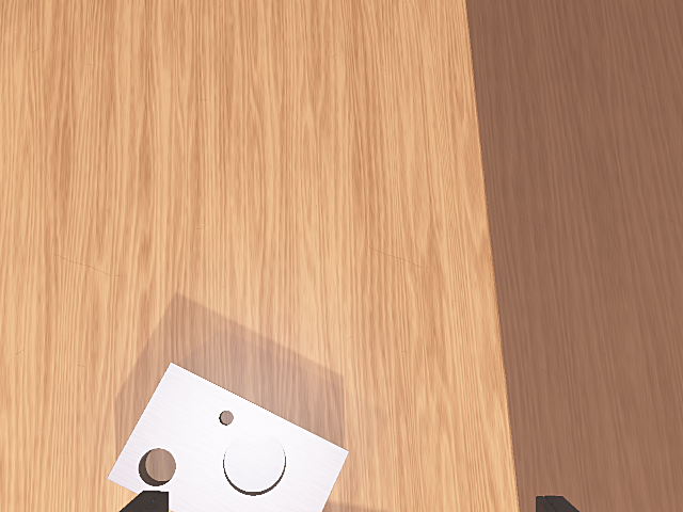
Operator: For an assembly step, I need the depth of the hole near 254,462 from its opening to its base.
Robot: 0.021 metres.
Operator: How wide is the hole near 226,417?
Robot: 0.010 metres.
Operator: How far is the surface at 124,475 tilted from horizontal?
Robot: 0°.
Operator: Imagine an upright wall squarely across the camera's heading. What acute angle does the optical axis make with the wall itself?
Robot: 15°.
